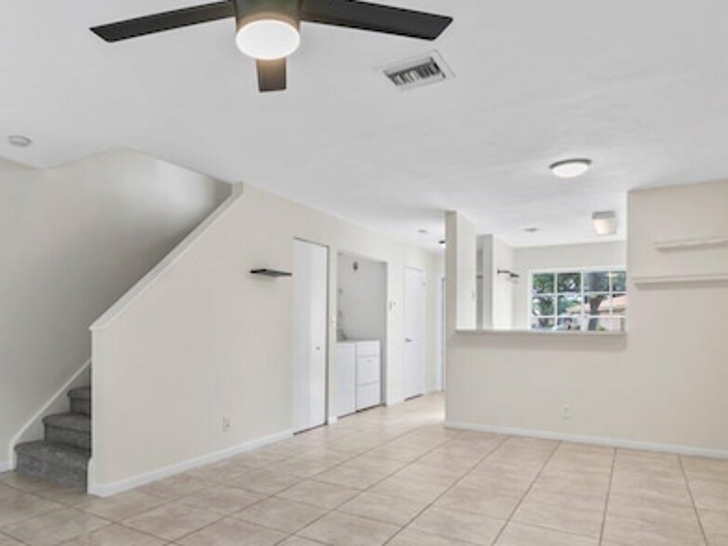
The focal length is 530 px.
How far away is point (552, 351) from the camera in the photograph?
5765mm

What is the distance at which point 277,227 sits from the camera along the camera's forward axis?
5187mm

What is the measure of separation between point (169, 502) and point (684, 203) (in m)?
5.08

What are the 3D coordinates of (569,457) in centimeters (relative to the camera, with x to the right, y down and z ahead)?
(176, 165, 494)

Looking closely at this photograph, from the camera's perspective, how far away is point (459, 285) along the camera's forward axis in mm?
6224

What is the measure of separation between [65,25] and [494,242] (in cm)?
656

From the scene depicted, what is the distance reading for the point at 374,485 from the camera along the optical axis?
3822 millimetres

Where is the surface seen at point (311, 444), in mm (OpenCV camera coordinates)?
(-534, 1668, 4983)

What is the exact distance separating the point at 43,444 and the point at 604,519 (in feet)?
13.1

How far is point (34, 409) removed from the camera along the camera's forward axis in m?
3.95

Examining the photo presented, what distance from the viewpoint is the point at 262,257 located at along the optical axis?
4.95 m

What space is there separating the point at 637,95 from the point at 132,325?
344 cm

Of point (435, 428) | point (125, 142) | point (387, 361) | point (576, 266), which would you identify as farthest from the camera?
point (576, 266)

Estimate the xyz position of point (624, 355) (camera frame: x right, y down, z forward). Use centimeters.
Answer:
(242, 81, 549)

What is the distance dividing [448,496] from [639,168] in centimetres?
304

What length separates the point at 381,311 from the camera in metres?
7.31

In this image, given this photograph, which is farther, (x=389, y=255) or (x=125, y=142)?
(x=389, y=255)

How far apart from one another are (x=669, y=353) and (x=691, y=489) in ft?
4.97

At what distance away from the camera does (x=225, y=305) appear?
14.7 ft

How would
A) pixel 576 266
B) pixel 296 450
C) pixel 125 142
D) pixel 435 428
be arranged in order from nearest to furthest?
pixel 125 142 < pixel 296 450 < pixel 435 428 < pixel 576 266

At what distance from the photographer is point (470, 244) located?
6772mm

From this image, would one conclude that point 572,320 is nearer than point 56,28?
No

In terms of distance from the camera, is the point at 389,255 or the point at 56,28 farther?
the point at 389,255
